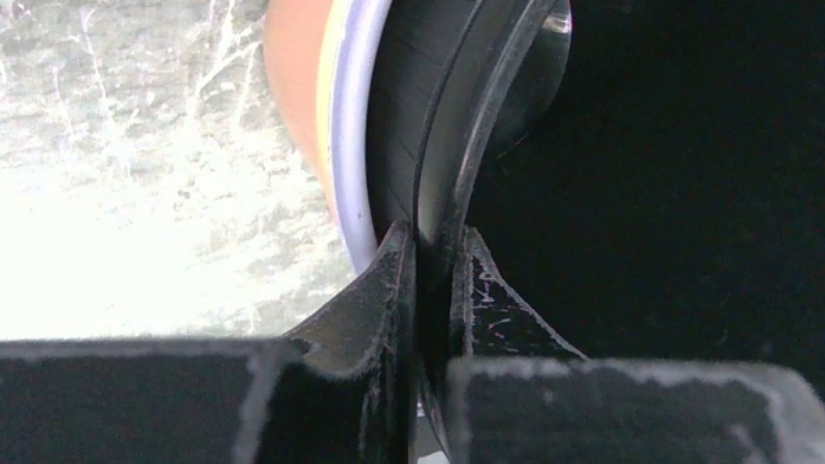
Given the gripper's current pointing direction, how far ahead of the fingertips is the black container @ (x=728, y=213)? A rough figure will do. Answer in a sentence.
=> Looking down the gripper's axis, the fingertips are behind the black container by 3 inches.
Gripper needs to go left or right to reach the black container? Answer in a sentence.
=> Relative to the end effector, the black container falls on the right.
